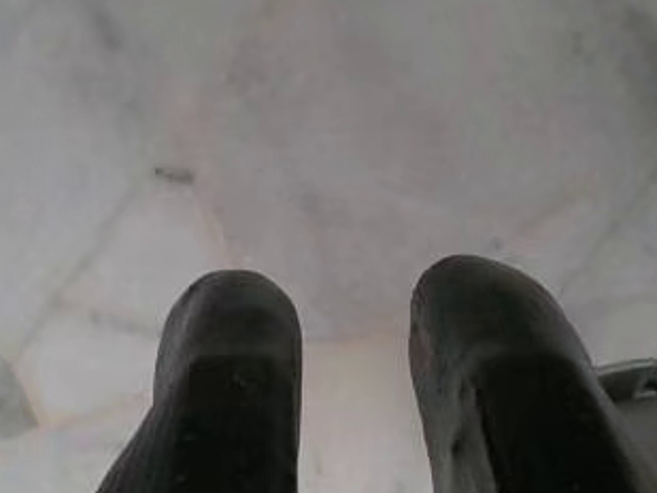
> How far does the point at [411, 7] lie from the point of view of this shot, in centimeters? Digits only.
65.5
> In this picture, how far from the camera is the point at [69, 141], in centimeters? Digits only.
67.8
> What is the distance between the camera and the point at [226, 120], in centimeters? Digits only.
66.6
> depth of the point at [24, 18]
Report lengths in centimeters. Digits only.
68.5
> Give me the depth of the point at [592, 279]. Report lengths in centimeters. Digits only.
63.7
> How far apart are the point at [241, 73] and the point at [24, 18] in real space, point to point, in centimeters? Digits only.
18.3
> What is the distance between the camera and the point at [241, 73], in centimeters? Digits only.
66.5
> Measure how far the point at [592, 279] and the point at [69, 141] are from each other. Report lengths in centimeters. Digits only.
41.2
